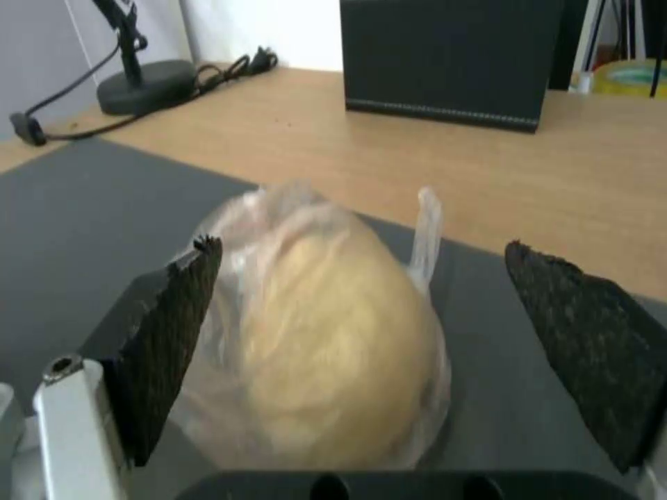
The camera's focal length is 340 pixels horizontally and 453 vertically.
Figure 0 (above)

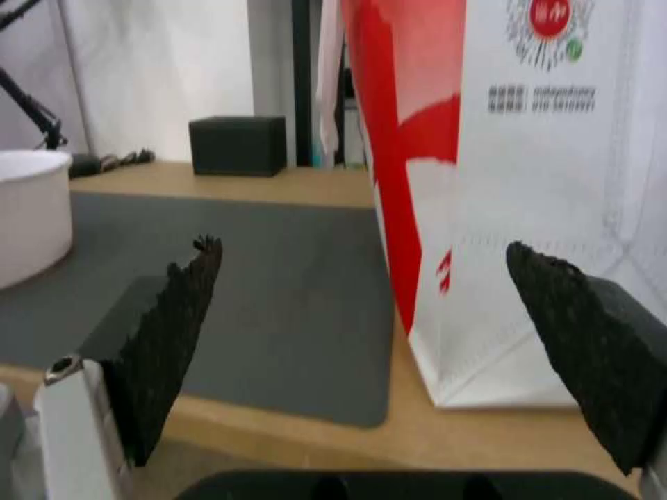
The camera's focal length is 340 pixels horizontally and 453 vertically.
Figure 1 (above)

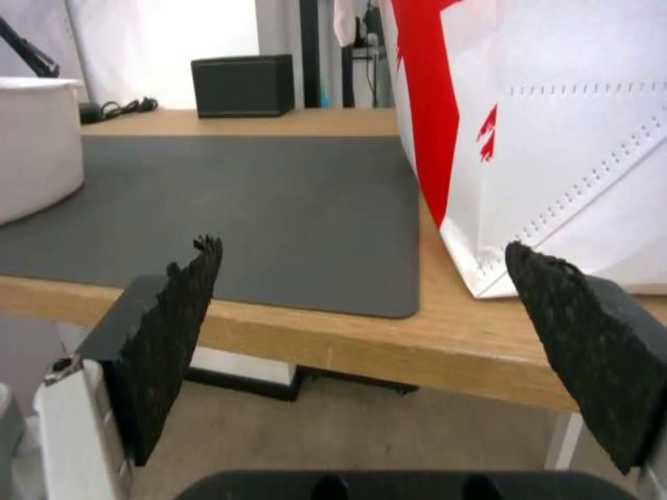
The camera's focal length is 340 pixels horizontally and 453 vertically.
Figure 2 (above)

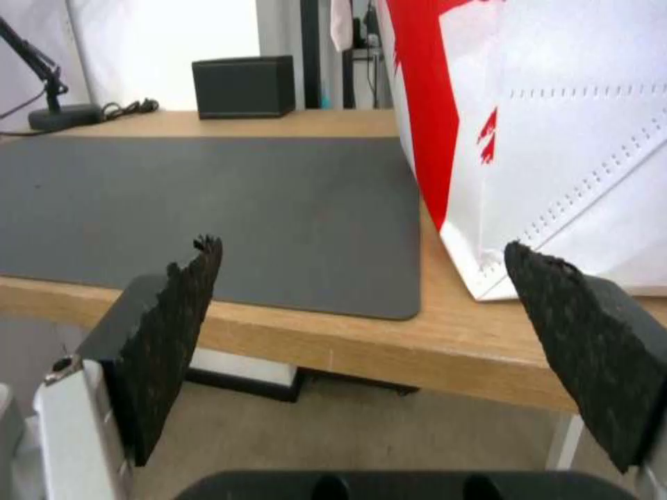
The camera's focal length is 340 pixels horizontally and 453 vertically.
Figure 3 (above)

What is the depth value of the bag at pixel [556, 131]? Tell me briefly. It's roughly 177 millimeters from the lens.
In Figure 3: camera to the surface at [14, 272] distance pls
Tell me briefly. 269 millimeters from the camera.
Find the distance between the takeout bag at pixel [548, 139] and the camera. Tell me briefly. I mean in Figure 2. Approximately 178 millimeters.
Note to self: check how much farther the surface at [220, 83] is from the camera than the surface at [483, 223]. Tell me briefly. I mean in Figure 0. Around 309 millimeters, I think.
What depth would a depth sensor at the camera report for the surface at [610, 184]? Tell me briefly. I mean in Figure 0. Somewhere near 234 millimeters.
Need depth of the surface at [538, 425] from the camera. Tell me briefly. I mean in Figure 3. 1150 millimeters, roughly.
